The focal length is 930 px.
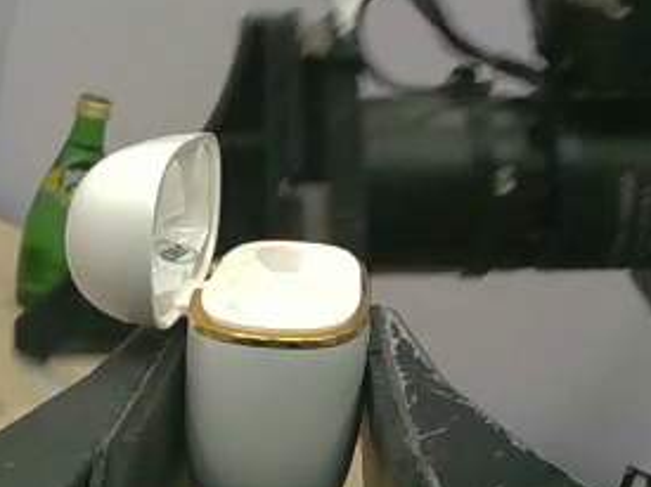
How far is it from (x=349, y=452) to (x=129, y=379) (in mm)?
29

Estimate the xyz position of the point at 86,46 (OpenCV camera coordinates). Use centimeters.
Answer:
(-24.7, -20.5, 94.4)

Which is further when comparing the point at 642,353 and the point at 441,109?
the point at 642,353

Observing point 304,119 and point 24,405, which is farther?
point 24,405

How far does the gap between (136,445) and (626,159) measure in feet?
0.675

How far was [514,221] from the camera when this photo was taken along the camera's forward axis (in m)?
0.268

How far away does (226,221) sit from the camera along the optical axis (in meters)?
0.271

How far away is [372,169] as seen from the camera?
0.839 ft

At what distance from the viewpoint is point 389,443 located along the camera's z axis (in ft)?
0.310

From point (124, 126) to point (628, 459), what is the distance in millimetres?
574

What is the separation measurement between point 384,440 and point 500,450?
1.2 cm

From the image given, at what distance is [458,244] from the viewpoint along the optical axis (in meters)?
0.269

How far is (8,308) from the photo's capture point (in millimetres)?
772

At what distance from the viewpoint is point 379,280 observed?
85.9 centimetres

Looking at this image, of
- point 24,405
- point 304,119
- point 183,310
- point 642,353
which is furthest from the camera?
point 642,353

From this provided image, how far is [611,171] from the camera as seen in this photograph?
26.4cm

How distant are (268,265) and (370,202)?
13.4cm

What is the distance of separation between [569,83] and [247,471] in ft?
0.627

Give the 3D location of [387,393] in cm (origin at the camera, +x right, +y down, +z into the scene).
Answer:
(0.7, 1.7, 10.8)

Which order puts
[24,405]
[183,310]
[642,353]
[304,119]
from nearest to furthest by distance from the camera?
1. [183,310]
2. [304,119]
3. [24,405]
4. [642,353]

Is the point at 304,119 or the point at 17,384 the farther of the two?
the point at 17,384

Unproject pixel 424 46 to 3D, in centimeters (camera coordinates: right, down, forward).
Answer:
(8.7, -17.4, 80.0)

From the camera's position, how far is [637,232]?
10.73 inches
